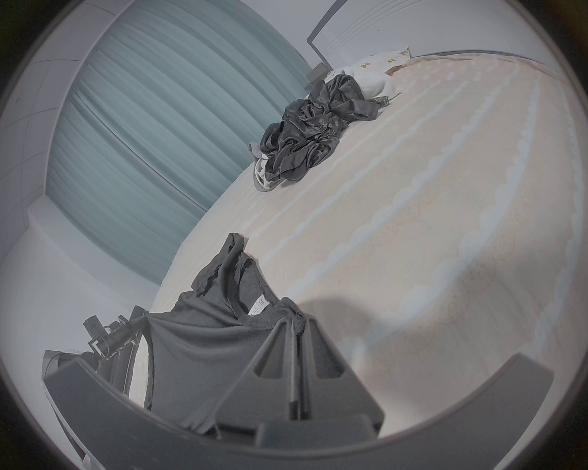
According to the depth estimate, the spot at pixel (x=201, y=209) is 154.4 cm from the camera.
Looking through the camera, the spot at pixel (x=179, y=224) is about 156.9 cm away.
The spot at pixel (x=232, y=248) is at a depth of 27.7 cm.
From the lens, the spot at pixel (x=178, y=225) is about 157.5 cm away.
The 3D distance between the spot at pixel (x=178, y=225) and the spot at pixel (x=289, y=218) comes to 187.2 cm.
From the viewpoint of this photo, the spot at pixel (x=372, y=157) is 20.1 cm away.
